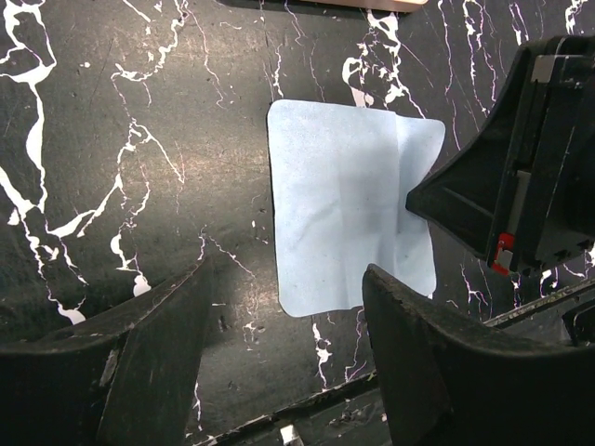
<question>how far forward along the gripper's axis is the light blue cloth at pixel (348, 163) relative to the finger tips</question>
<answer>Around 0.109 meters</answer>
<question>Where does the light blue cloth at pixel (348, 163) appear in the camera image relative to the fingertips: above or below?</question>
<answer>Above</answer>
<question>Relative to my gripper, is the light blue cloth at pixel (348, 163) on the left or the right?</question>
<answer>Right</answer>
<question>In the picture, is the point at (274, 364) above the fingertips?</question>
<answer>No</answer>
